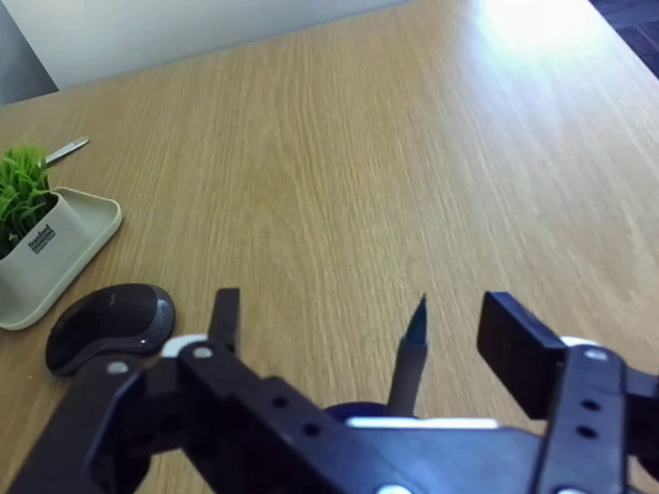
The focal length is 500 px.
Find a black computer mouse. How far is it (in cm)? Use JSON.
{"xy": [117, 321], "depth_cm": 33.5}
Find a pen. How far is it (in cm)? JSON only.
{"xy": [412, 344], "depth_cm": 18.2}
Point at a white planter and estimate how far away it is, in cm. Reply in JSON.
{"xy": [10, 289], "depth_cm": 40.2}
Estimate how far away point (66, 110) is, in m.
0.619
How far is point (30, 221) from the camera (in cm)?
39.6
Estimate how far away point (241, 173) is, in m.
0.433
